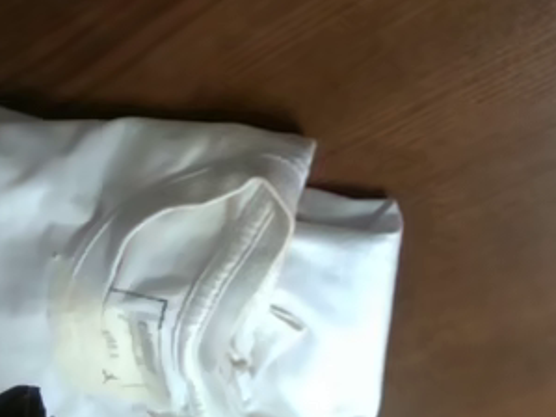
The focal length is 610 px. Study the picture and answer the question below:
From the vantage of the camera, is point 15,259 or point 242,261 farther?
point 15,259

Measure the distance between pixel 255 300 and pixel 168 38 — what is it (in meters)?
0.110

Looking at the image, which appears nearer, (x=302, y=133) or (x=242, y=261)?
(x=242, y=261)

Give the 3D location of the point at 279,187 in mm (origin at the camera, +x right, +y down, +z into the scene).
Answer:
(1, -8, 226)

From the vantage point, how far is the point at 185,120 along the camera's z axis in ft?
0.853

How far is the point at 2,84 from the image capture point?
0.272 meters

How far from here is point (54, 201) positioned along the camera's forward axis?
0.798 ft

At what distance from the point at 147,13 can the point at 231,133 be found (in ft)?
0.194

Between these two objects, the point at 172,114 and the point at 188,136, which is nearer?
the point at 188,136

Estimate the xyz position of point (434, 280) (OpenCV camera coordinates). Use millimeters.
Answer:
(70, 32, 266)

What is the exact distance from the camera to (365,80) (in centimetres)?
23.6

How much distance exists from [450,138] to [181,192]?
10.8 cm

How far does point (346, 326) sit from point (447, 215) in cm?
6.3

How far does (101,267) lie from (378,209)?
11.4 centimetres

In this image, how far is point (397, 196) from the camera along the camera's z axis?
25.3cm

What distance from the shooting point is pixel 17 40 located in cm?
26.1

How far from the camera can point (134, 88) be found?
259 millimetres

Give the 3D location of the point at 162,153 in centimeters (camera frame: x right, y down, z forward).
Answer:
(-4.4, -2.1, 23.8)

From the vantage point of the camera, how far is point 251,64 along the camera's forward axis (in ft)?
0.798

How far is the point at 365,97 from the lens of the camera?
0.784ft

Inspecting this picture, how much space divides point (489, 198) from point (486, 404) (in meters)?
0.111
